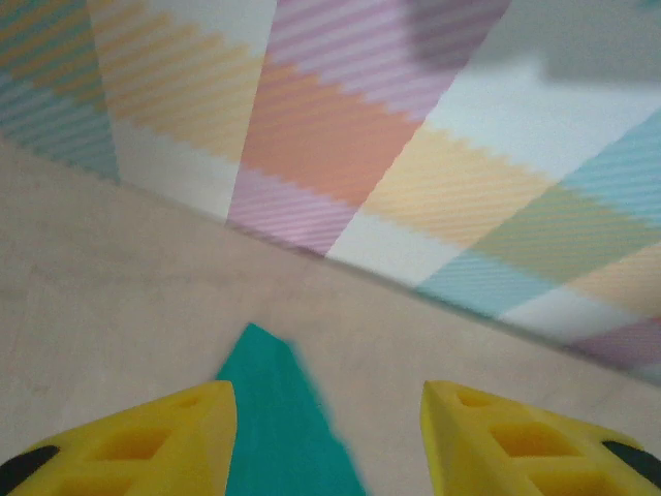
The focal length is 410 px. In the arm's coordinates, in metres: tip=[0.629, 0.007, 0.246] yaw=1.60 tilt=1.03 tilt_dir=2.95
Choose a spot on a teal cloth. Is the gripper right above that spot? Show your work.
Teal cloth: pixel (287, 454)
Spot straight below the gripper: (217, 459)
Offset right in the image ≈ 0.046 m
Offset up in the image ≈ 0.004 m
Image right, in the arm's axes = (cos(yaw), sin(yaw)) = (cos(1.60), sin(1.60)) = (-0.029, 1.000)
Image up, in the arm's axes = (-sin(yaw), cos(yaw)) = (-1.000, -0.029)
Move = offset right × image right + offset up × image up = 0.046 × (-0.029, 1.000) + 0.004 × (-1.000, -0.029) = (-0.005, 0.046) m
Target = tip + move = (0.629, 0.007) + (-0.005, 0.046) = (0.624, 0.053) m
Distance to move = √((-0.005)² + 0.046²) = 0.046 m
Lined up (within 0.02 m)? 0.046 ≥ 0.02, so no
